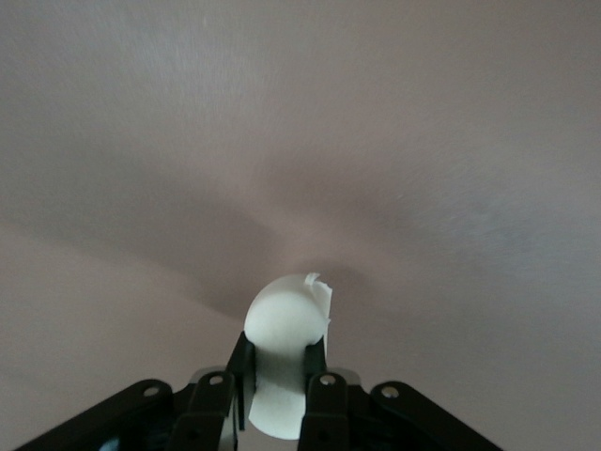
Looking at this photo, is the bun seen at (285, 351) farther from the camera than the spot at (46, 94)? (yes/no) no
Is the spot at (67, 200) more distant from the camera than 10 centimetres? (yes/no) yes
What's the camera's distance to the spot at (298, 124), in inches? 7.7 inches
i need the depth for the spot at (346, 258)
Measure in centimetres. 21.6 centimetres
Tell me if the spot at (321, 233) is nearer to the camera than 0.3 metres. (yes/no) yes
